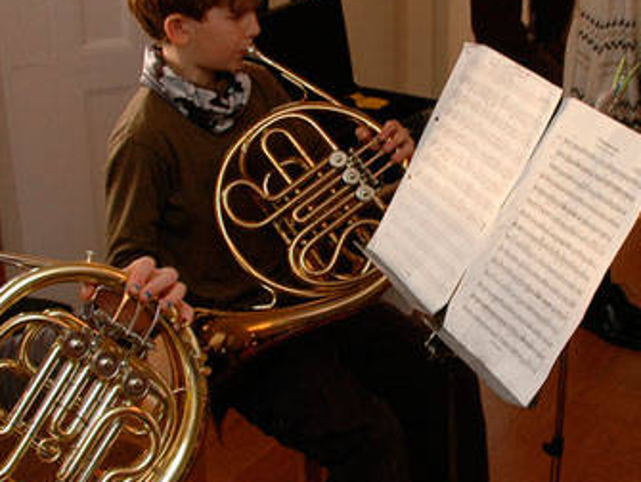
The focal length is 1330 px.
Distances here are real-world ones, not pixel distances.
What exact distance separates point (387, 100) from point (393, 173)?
0.66m

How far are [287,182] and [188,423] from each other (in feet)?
2.00

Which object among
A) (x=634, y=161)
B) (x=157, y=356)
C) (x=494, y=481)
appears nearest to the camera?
(x=634, y=161)

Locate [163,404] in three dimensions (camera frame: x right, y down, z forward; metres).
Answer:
(-0.18, 0.19, 1.57)

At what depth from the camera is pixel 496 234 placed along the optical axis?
1526 mm

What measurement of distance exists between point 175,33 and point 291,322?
1.71 ft

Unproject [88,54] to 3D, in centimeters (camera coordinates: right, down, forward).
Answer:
(-50, -41, 296)

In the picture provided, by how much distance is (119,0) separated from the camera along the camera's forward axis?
2.98 meters

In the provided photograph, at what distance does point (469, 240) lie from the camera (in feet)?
5.10

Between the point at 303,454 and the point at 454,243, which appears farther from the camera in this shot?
the point at 303,454

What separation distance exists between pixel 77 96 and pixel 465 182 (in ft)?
5.14

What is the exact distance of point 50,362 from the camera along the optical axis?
152 centimetres

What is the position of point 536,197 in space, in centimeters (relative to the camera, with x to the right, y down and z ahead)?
(25, -5, 150)

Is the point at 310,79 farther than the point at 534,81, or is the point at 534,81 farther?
the point at 310,79

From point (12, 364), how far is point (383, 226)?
467mm

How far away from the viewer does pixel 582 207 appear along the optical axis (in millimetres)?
1449

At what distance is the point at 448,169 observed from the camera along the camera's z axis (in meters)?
1.62

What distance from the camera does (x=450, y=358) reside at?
167 cm

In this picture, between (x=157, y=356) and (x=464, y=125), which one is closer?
(x=464, y=125)

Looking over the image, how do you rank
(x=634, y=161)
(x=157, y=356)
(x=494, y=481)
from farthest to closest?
1. (x=494, y=481)
2. (x=157, y=356)
3. (x=634, y=161)

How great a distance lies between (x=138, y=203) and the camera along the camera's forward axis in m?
2.07

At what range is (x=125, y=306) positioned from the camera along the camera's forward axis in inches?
65.7

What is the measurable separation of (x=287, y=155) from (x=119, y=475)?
2.81ft
